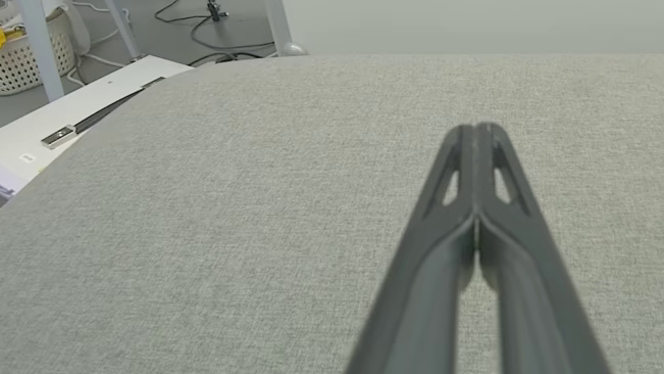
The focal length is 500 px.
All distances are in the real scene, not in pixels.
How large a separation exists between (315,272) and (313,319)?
0.026 metres

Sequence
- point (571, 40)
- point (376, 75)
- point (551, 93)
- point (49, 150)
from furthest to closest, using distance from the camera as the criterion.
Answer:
point (49, 150) → point (571, 40) → point (376, 75) → point (551, 93)

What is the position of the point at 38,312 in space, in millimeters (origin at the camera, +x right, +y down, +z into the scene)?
(-142, 60, 295)

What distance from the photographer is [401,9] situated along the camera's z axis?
601 millimetres

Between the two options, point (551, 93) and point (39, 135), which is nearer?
point (551, 93)

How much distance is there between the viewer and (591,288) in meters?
0.217

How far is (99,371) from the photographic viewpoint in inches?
10.18

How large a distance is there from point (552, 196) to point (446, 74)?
0.527 ft

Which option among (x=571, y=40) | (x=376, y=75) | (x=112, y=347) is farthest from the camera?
(x=571, y=40)

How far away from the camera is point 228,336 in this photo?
0.827 feet

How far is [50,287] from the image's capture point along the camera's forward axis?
12.04 inches

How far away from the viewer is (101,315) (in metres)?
0.282

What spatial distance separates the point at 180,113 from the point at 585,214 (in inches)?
12.30

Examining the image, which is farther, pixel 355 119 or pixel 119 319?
pixel 355 119

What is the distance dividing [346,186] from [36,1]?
0.941m

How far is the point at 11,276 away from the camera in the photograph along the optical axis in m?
0.321

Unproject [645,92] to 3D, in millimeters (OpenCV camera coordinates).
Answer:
(222, -64, 315)

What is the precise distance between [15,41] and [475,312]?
1316mm

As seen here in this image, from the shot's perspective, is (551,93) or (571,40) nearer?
(551,93)

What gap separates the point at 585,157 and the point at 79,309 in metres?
0.281

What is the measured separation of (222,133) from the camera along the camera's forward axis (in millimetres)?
383

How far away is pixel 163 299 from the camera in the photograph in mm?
279

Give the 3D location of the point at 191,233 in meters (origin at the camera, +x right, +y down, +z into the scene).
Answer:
(-0.075, 0.024, 0.310)
